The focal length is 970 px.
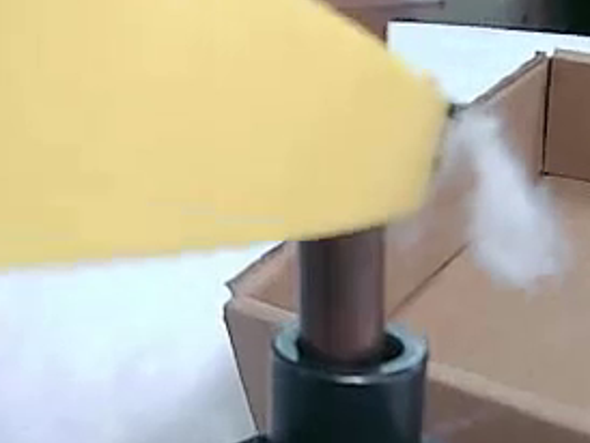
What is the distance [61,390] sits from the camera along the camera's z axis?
26.9cm

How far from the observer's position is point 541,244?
290 millimetres

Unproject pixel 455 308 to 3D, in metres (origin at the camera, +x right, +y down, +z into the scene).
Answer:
(0.045, 0.024, 0.268)

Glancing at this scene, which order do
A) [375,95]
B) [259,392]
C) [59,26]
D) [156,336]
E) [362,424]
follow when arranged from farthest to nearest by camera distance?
1. [156,336]
2. [259,392]
3. [362,424]
4. [375,95]
5. [59,26]

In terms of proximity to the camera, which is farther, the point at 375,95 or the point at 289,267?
the point at 289,267

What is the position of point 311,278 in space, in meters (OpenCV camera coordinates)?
(0.002, 0.007, 0.117)

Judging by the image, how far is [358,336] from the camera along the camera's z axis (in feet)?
0.383

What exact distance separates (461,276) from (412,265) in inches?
0.76

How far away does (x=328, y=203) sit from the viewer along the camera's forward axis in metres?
0.090

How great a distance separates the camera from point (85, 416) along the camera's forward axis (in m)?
0.258

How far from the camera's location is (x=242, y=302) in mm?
215

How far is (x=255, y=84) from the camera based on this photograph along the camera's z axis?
7.8 cm

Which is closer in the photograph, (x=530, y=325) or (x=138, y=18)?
(x=138, y=18)

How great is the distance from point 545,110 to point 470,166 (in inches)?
1.72

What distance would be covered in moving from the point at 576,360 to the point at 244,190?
7.20 inches

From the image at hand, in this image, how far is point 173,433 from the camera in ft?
0.808

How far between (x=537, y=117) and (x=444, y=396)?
148 millimetres

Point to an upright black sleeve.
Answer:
(345,437)
